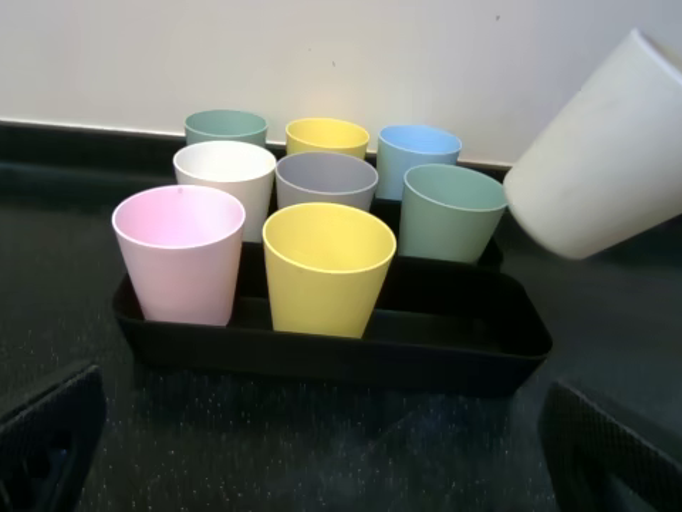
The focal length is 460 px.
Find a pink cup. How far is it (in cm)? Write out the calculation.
Pixel: (181, 221)
Endpoints: (171, 320), (181, 185)
Apparent size = sqrt((181 - 171)^2 + (320 - 185)^2) = 135 px
Real size: about 8.6 cm
Distance = focal length * real size / apparent size = 460 * 8.6 / 135 = 29.3 cm
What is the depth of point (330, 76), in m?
0.453
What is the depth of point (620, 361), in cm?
32.0
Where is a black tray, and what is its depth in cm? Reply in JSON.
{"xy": [480, 324], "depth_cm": 34.0}
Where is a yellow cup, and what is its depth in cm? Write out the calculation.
Pixel: (328, 241)
Endpoints: (320, 333), (332, 204)
Apparent size = sqrt((332 - 320)^2 + (333 - 204)^2) = 130 px
Real size: about 8.0 cm
Distance = focal length * real size / apparent size = 460 * 8.0 / 130 = 28.3 cm
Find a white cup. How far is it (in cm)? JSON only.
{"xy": [641, 151], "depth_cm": 17.2}
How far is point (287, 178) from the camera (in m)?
0.354
